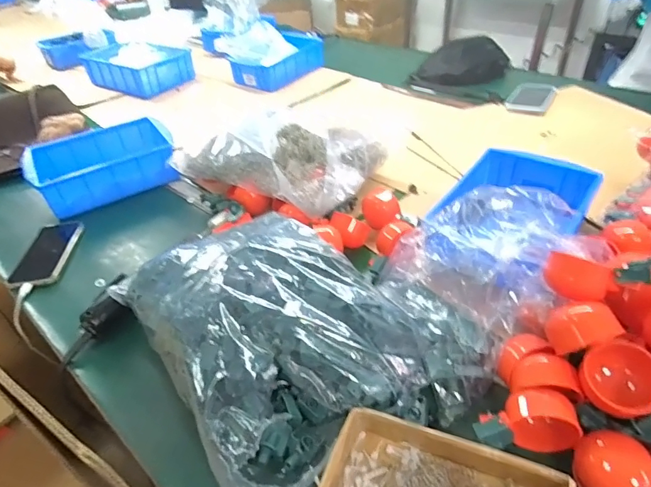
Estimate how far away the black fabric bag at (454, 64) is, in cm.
118.5
